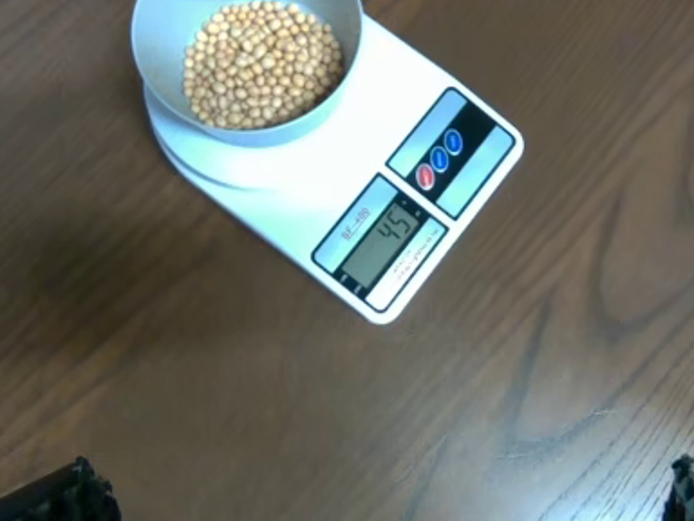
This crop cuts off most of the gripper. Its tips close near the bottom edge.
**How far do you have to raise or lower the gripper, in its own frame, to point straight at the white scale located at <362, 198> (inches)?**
1.2 down

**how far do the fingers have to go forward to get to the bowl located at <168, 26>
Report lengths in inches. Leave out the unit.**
11.2

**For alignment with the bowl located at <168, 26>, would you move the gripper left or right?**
left

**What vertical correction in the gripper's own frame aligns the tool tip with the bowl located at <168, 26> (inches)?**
2.6 up

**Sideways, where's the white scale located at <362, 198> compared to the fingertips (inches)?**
0.7 to the left

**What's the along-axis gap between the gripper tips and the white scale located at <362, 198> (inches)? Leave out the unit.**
10.8

